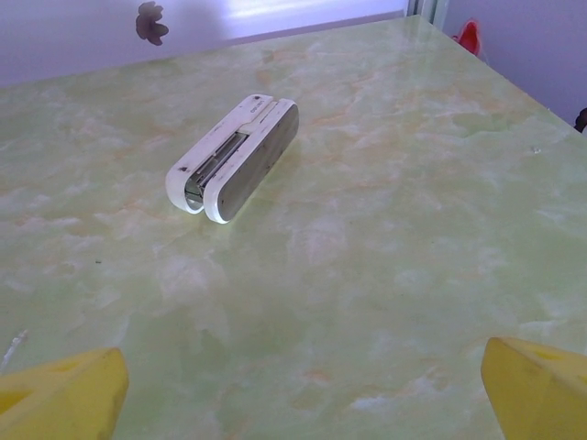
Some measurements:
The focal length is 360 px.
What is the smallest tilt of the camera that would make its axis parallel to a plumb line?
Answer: 41°
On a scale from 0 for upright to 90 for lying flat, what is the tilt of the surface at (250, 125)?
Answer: 87°
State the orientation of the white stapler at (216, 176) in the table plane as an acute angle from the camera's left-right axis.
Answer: 64°
